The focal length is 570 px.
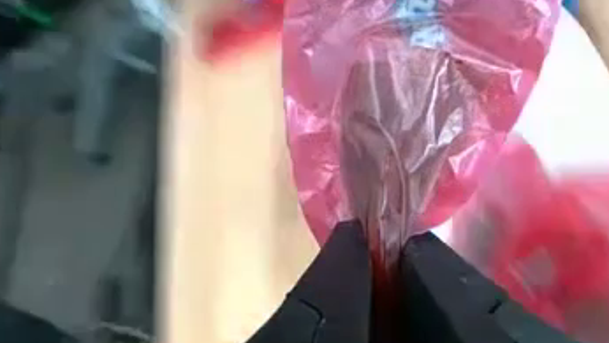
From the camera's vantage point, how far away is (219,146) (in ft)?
1.484

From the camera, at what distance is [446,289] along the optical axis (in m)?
0.077

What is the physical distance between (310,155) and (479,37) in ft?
0.116

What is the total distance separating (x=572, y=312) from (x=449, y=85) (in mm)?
210

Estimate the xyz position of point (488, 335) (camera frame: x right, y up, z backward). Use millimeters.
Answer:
(21, -19, -64)

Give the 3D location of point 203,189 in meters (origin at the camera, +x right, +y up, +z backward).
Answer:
(-0.077, -0.013, -0.442)

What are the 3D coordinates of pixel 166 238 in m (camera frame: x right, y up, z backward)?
(-0.105, -0.051, -0.443)

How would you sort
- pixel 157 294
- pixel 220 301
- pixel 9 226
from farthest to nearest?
1. pixel 9 226
2. pixel 157 294
3. pixel 220 301

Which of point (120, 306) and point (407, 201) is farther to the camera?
point (120, 306)

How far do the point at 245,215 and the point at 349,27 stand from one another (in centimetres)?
32.2

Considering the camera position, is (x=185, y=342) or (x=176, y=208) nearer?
(x=185, y=342)

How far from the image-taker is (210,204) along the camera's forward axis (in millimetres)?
432

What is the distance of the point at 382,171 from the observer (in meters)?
0.092

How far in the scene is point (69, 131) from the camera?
210.8 cm

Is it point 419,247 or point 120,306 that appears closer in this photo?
point 419,247

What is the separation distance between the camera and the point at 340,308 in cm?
7.1

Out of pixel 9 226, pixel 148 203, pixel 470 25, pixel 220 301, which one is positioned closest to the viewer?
pixel 470 25

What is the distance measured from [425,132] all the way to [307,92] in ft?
0.075

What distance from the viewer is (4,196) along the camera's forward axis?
2.177 metres

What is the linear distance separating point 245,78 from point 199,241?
0.454ft

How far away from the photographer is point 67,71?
2.263 m

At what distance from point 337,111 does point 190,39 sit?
459 millimetres

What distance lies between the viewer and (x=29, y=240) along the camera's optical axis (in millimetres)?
1982
